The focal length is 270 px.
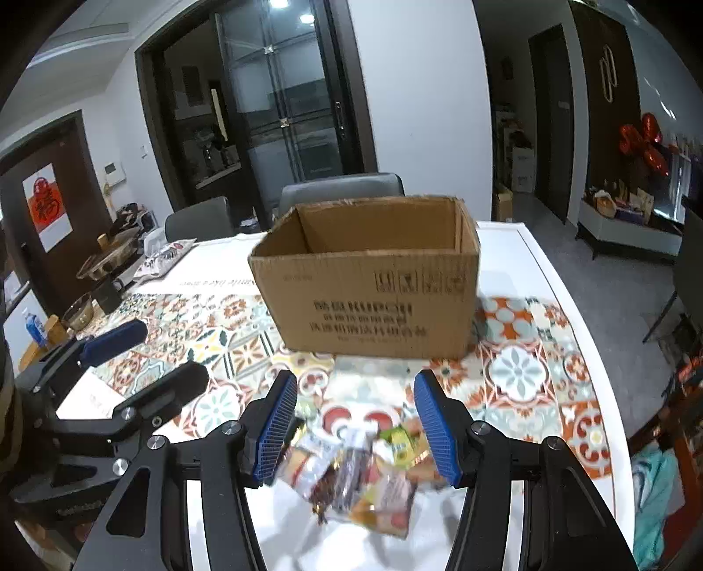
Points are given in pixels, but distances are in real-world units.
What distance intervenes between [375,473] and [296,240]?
0.313m

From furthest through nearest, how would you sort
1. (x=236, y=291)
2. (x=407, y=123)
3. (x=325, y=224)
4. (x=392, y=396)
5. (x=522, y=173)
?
(x=522, y=173)
(x=407, y=123)
(x=236, y=291)
(x=325, y=224)
(x=392, y=396)

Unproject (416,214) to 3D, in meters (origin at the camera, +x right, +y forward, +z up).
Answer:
(0.081, 0.339, 0.117)

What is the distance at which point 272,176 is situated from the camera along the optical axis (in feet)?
4.969

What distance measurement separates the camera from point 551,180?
2.211m

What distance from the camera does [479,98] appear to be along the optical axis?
897 millimetres

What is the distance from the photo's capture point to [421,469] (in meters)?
0.190

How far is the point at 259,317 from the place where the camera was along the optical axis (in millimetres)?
435

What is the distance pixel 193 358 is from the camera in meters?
0.379

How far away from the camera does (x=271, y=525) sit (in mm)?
183

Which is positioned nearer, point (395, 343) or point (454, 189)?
point (395, 343)

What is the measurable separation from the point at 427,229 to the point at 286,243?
19.1 cm

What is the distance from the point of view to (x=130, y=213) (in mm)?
1525

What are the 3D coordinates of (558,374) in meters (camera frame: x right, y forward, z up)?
(0.246, 0.253, -0.087)

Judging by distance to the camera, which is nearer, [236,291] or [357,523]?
[357,523]

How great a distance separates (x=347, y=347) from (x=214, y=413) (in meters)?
0.196

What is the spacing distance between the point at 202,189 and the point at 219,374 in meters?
2.142

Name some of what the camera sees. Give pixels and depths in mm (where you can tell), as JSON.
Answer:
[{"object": "mug", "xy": [110, 294]}, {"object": "pot", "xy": [105, 259]}, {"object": "open brown cardboard box", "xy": [369, 302], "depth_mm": 268}]
